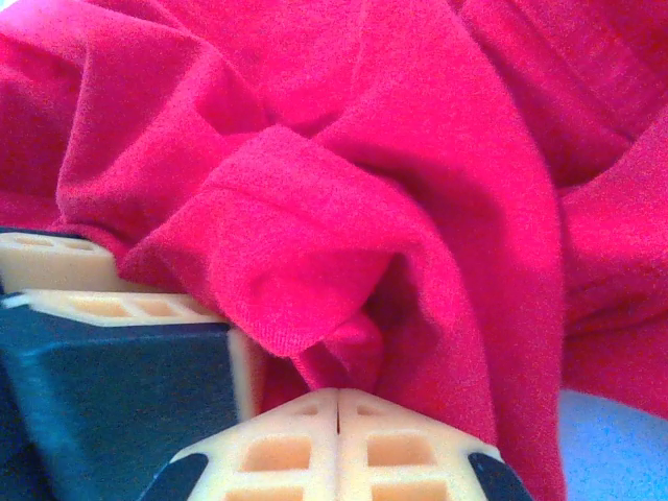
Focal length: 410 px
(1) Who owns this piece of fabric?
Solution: Can't tell from the photo.
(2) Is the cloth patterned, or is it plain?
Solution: The cloth is plain, with no printed pattern visible on it.
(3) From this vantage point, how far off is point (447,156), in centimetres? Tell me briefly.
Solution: 8.5cm or so.
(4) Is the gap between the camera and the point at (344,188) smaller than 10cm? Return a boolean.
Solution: True
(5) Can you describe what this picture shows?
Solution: A crumpled pinkish-red cloth fills most of the view, with cream-coloured gripper fingers with rectangular openings at the bottom and a similar cream and dark gripper at the left.
